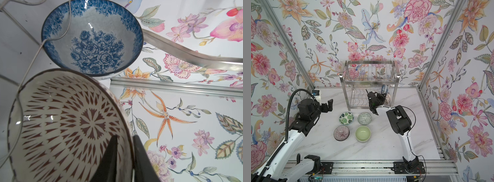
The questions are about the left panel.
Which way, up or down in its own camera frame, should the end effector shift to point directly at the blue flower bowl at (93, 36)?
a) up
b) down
a) up

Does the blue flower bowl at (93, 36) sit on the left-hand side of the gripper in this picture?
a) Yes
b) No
a) Yes

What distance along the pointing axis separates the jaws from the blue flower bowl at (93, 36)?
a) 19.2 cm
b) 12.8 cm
b) 12.8 cm

